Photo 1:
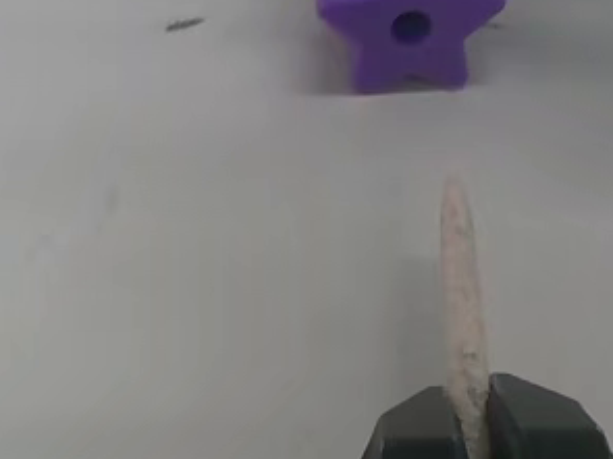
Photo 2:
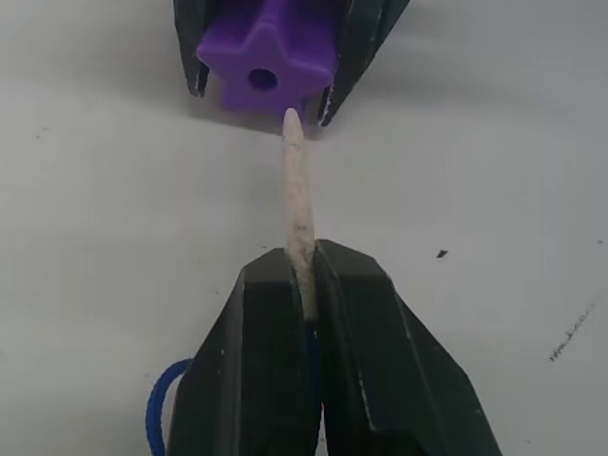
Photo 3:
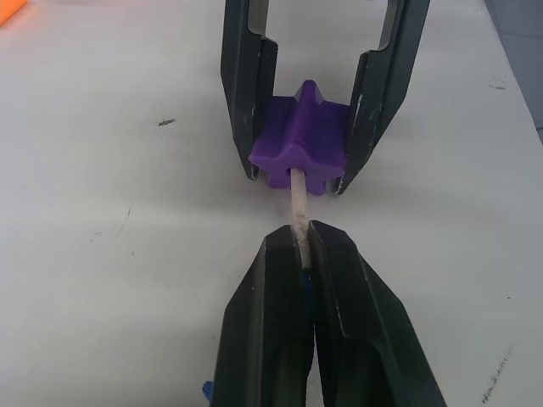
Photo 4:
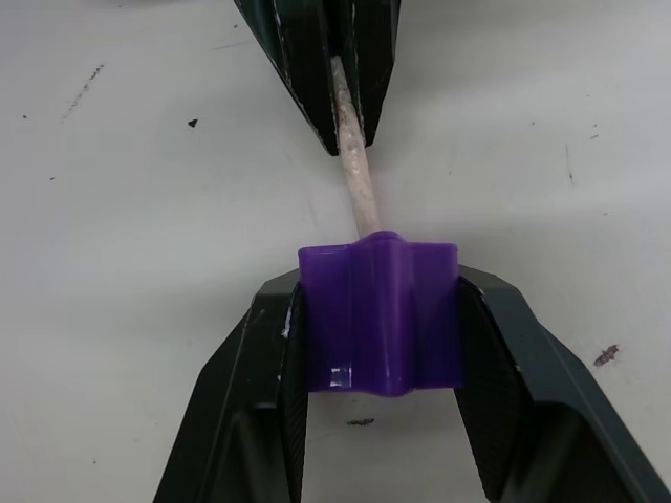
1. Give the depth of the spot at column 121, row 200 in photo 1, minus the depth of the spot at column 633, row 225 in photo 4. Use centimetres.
4.8 cm.
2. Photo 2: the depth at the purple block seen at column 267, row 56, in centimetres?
Around 12.6 cm.
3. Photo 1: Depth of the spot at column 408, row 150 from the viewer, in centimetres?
Around 15.3 cm.
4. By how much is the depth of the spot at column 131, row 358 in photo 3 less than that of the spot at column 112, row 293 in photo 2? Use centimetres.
2.0 cm.
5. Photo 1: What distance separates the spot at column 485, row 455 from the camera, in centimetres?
Around 8.3 cm.
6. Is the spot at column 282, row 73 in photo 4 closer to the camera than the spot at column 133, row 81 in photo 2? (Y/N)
Y.
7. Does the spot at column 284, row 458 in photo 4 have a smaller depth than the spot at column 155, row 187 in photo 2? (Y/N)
Y.
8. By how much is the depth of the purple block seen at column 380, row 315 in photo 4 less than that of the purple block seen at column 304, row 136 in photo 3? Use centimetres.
3.4 cm.
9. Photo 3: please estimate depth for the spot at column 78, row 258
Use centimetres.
Around 11.9 cm.
